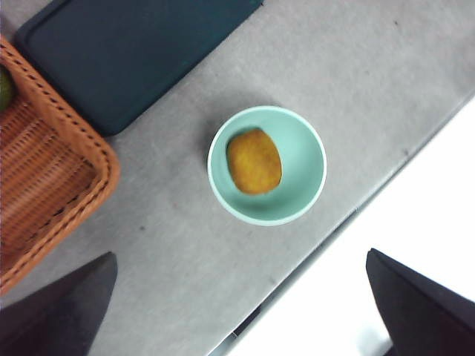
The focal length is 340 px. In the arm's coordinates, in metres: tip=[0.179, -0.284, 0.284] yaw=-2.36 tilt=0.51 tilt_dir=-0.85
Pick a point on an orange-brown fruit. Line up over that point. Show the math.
Orange-brown fruit: pixel (254, 160)
Spot straight below the gripper: (237, 238)
Offset right in the image ≈ 0.017 m
Offset up in the image ≈ 0.081 m
Image right, in the arm's axes = (cos(yaw), sin(yaw)) = (cos(-2.36), sin(-2.36)) = (-0.710, -0.704)
Image up, in the arm's axes = (-sin(yaw), cos(yaw)) = (0.704, -0.710)
Move = offset right × image right + offset up × image up = 0.017 × (-0.710, -0.704) + 0.081 × (0.704, -0.710) = (0.045, -0.069) m
New position = tip + move = (0.179, -0.284) + (0.045, -0.069) = (0.224, -0.353) m
Distance to move = √(0.045² + (-0.069)²) = 0.082 m
Lined up already (within 0.02 m)? 0.082 ≥ 0.02, so no
